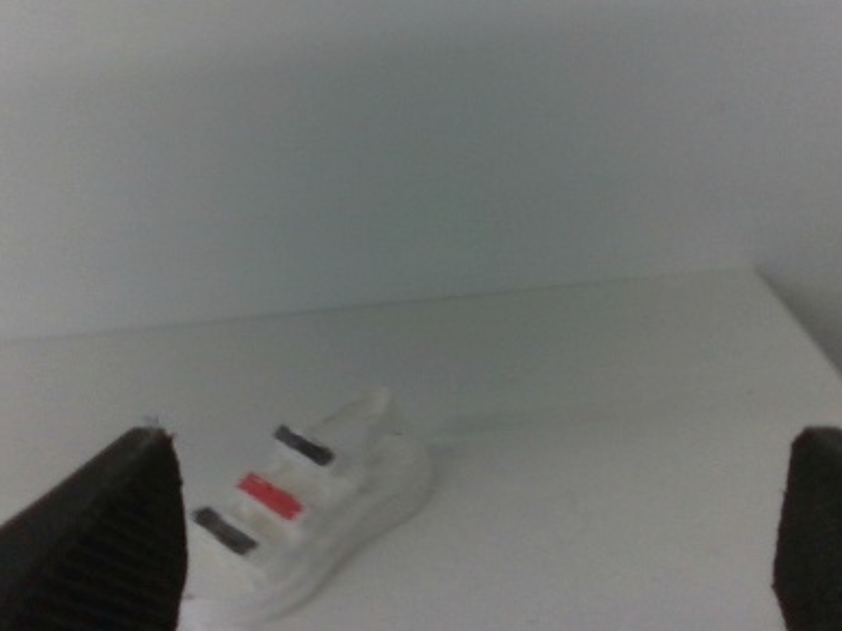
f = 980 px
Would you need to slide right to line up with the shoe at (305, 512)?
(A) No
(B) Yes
A
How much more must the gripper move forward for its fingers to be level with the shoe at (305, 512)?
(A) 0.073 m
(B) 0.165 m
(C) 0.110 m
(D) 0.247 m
D
